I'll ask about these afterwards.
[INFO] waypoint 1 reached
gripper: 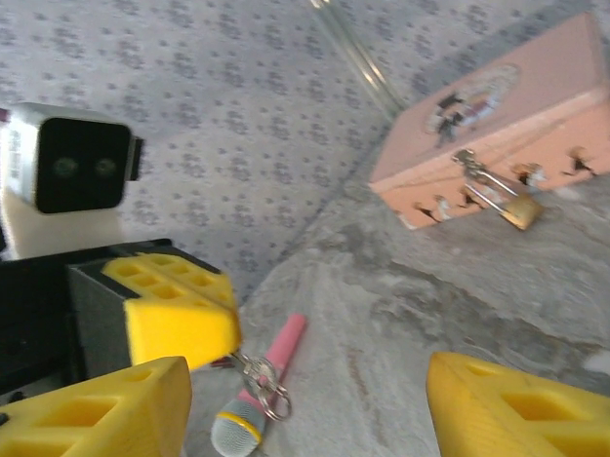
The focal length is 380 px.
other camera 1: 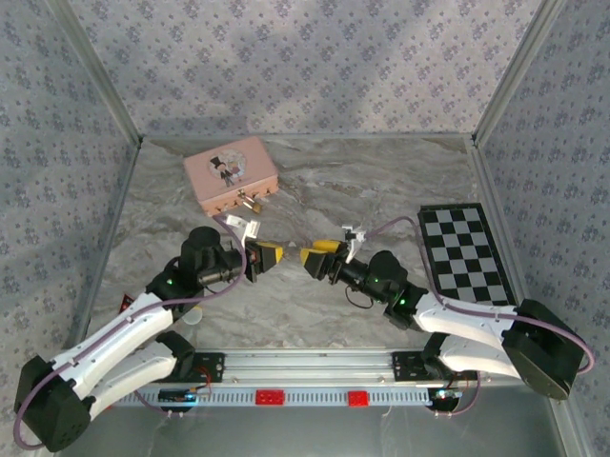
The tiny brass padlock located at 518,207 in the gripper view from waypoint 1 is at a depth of 0.354 m.
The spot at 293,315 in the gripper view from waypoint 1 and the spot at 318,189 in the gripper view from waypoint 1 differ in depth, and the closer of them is the spot at 293,315 in the gripper view from waypoint 1.
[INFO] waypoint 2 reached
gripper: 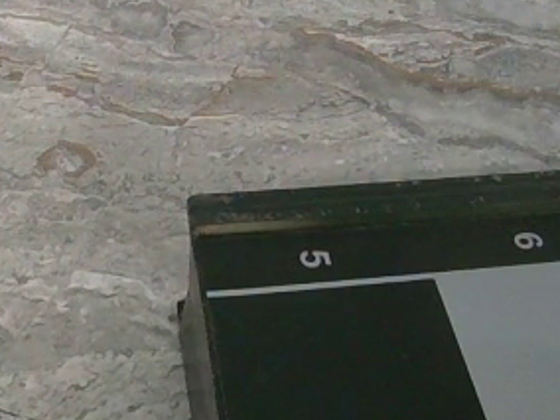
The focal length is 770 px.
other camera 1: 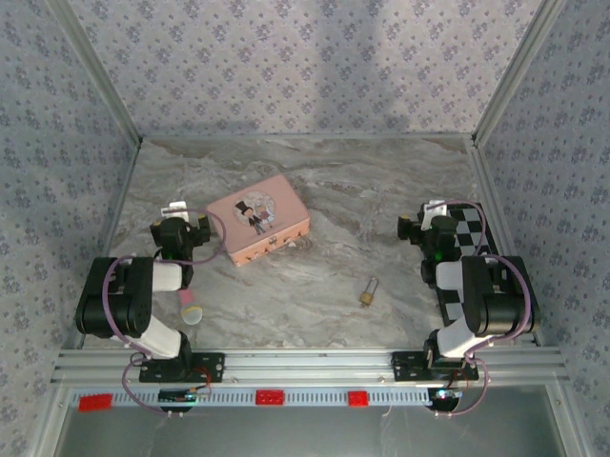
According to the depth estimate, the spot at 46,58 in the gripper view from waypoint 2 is 0.212 m from the camera.
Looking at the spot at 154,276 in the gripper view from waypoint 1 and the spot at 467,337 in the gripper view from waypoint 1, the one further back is the spot at 467,337 in the gripper view from waypoint 1.
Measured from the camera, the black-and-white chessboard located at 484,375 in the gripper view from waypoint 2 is 0.131 m away.
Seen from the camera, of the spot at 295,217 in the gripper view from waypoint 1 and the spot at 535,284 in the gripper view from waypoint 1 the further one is the spot at 295,217 in the gripper view from waypoint 1.
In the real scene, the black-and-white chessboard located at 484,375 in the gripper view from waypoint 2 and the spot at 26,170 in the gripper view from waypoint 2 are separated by 0.118 m, point to point.
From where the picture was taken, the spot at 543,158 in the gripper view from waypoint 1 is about 0.347 m away.
